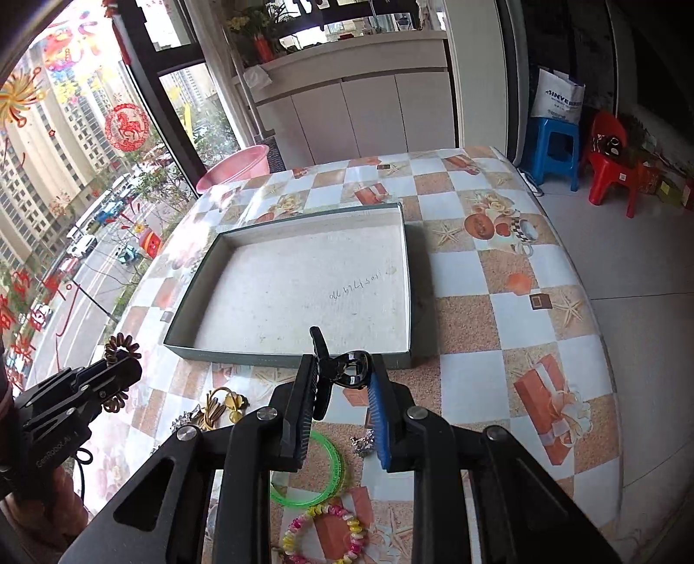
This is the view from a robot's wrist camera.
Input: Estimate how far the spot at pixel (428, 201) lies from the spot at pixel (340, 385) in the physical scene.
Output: 0.342 meters or so.
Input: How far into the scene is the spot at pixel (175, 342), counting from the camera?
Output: Looks like 0.299 meters.
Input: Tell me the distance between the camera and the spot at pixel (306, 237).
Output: Roughly 0.380 meters.
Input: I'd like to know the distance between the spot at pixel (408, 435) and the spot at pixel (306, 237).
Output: About 0.343 meters apart.
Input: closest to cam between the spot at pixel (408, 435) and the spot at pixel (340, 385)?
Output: The spot at pixel (408, 435) is nearer the lens.
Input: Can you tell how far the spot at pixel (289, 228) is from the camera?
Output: Around 0.385 meters.
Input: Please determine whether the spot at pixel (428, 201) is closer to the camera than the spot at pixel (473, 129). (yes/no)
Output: yes
